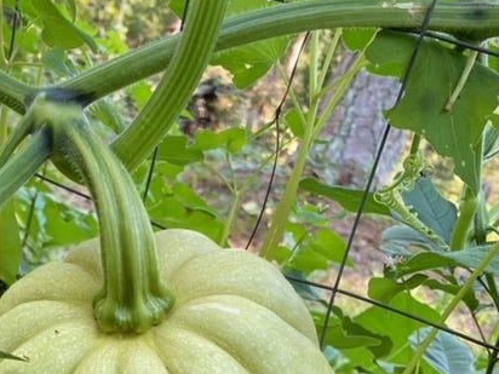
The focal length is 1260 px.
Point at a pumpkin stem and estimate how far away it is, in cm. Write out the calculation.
Position in the image: (116, 223)
Edge pixels: (73, 107), (148, 327)
Size in the image = sqrt((148 - 73)^2 + (327 - 107)^2) = 232 px
Real size ≈ 12.1 cm
Depth = focal length * real size / size in the image = 1260 * 12.1 / 232 = 65.7 cm
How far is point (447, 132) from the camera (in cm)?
67.5
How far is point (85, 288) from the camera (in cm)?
71.9
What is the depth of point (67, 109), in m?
0.66
